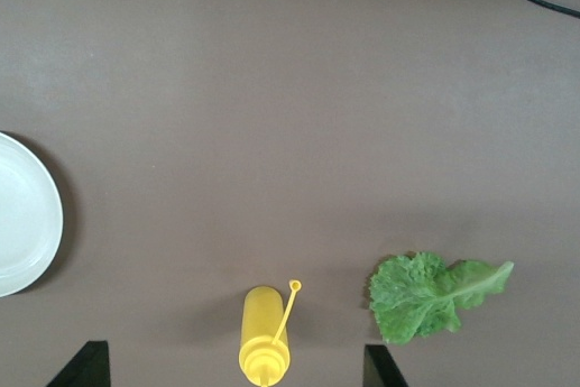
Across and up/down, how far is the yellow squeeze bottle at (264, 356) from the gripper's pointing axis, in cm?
0.9 to the right / 11.3 down
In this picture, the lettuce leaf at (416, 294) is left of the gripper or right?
right
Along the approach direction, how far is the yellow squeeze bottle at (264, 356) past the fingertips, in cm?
22.0
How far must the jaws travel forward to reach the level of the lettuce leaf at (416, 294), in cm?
35.2
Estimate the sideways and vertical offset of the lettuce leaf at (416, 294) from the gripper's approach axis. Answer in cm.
19.4 to the right / 10.2 down
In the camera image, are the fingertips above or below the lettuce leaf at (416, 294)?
below
